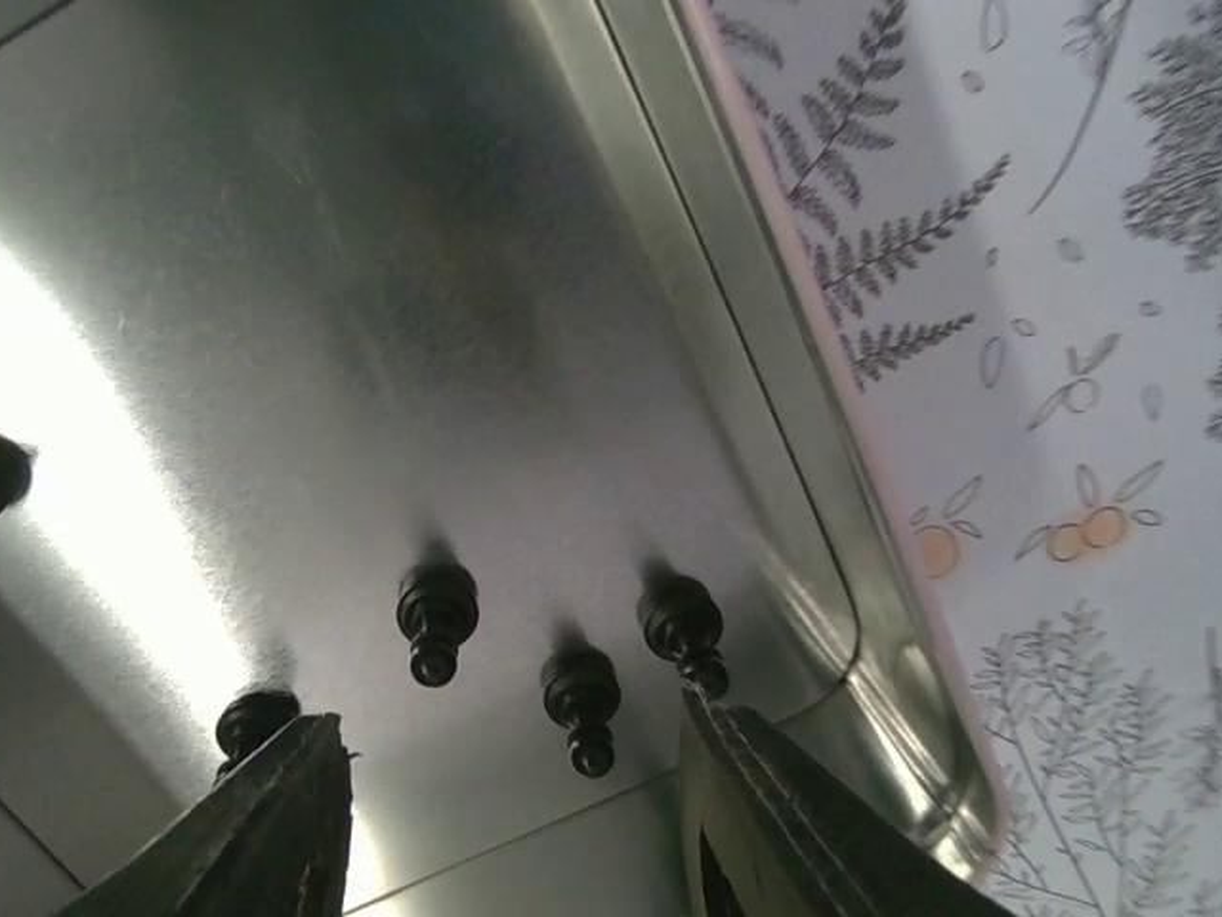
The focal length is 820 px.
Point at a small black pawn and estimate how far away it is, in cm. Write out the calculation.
Pixel: (575, 677)
Endpoints: (548, 713), (615, 713)
Span in the image = 615 − 548 = 67 px
True span ≈ 1.4 cm
Distance = focal length × true span ÷ span in the image = 820 × 1.4 ÷ 67 = 17.1 cm
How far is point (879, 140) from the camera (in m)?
0.142
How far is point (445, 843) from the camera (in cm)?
18.6
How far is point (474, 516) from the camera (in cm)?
15.9
